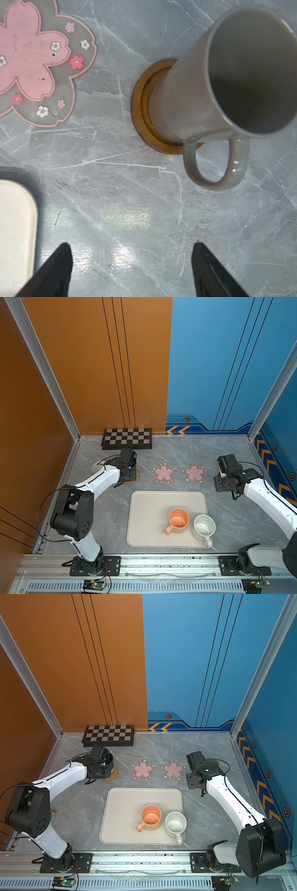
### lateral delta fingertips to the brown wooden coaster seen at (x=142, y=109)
My estimate is 1.5 cm to the right.

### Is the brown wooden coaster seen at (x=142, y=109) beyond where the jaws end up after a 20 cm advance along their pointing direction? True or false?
False.

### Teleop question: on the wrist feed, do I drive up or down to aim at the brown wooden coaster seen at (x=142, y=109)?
Camera frame says up.

